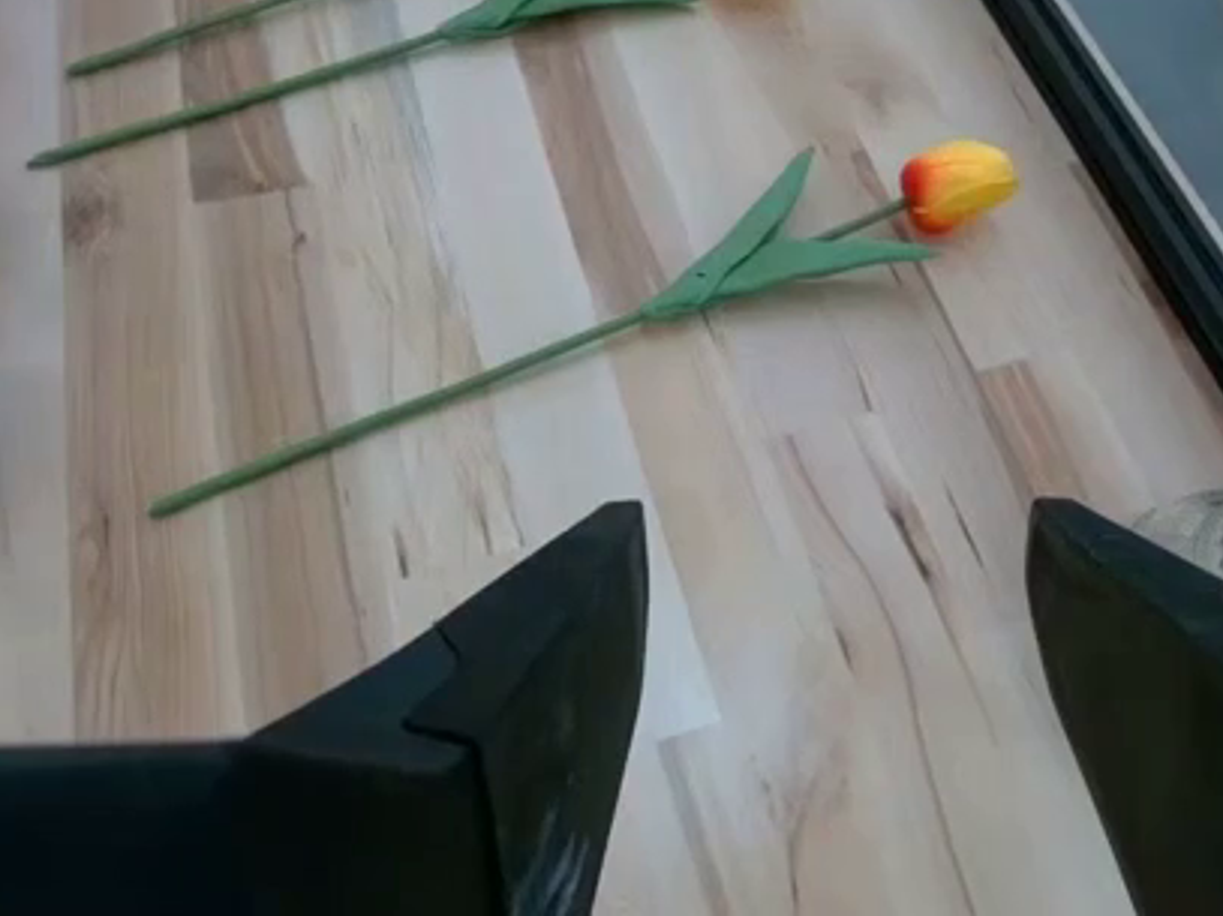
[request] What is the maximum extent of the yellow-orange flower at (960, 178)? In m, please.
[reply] The real-world length of the yellow-orange flower at (960, 178) comes to approximately 0.044 m.
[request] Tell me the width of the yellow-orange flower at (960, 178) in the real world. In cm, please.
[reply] Side to side, the width of the yellow-orange flower at (960, 178) is about 2.9 cm.
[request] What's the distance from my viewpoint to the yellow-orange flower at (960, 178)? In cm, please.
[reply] In this image, the depth of the yellow-orange flower at (960, 178) is roughly 37.8 cm.
